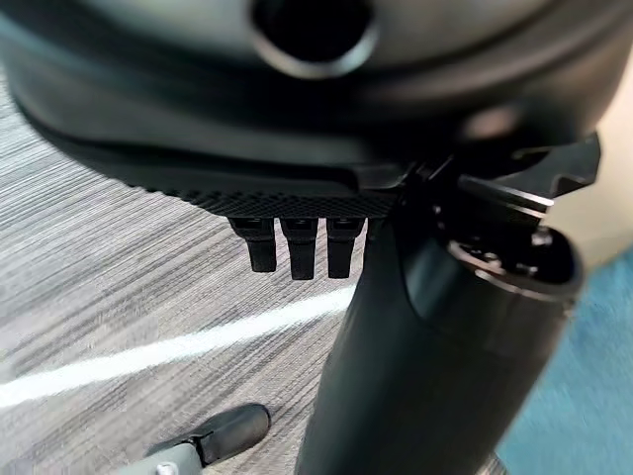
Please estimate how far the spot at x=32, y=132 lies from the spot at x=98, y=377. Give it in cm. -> 54.9
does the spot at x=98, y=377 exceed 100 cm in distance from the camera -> no
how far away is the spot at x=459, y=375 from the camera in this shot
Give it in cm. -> 7.0
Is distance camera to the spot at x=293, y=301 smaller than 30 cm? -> no
